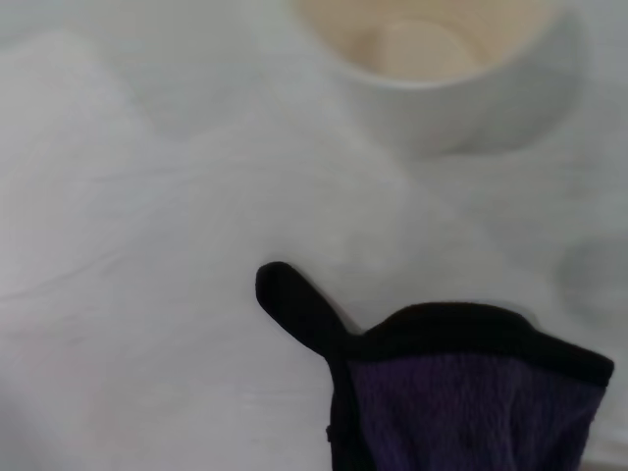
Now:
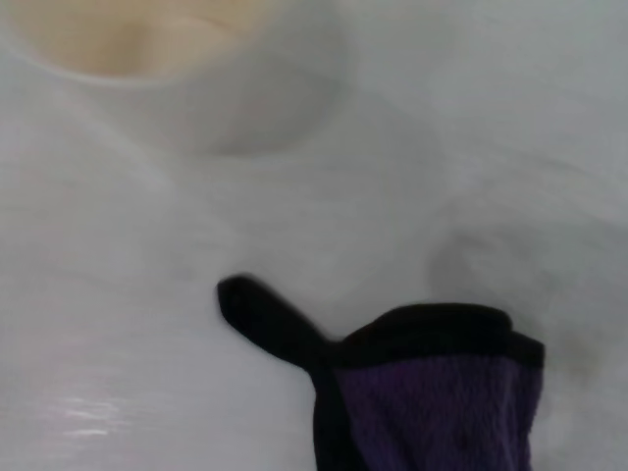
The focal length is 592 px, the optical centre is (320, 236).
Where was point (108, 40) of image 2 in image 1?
[348, 43]
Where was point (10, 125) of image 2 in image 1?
[260, 124]
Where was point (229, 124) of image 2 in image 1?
[462, 118]
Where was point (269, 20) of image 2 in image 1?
[505, 13]
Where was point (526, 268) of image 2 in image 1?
out of view
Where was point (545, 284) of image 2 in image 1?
out of view
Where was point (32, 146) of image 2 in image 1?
[279, 144]
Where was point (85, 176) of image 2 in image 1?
[326, 170]
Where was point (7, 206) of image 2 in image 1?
[257, 198]
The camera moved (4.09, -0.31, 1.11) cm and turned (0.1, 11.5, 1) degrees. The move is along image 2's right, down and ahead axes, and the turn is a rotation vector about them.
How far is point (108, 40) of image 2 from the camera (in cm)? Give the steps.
Match in image 1: (348, 43)
Lens distortion: small
Without the rotation = (348, 43) rotated by (-0.1, -11.5, -1) degrees = (225, 43)
Shift in x = 225 - 108 = 117 px
Pixels from centre = 225 - 320 = -95 px
Depth = (focal length × move right - pixels from centre × move ahead) / shift = (592 × 4.09 - (-95) × 1.11) / 117 = (2421.28 - (-105.45)) / 117 = 2526.73 / 117 = 21.6 cm
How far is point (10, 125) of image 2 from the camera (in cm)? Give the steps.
Match in image 1: (260, 124)
Lens distortion: small
Without the rotation = (260, 124) rotated by (-0.1, -11.5, -1) degrees = (134, 123)
Shift in x = 134 - 10 = 124 px
Pixels from centre = 134 - 320 = -186 px
Depth = (focal length × move right - pixels from centre × move ahead) / shift = (592 × 4.09 - (-186) × 1.11) / 124 = (2421.28 - (-206.46)) / 124 = 2627.74 / 124 = 21.2 cm
